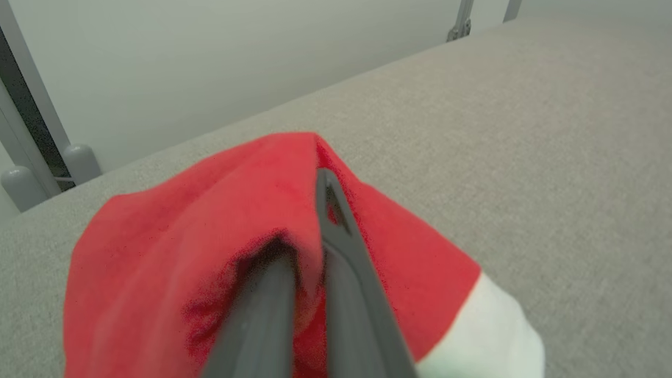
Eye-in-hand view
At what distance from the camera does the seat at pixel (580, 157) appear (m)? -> 0.303 m
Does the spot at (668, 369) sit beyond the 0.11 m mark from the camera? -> yes
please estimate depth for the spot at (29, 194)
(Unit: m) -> 0.466 m
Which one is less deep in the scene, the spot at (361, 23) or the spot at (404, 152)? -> the spot at (404, 152)
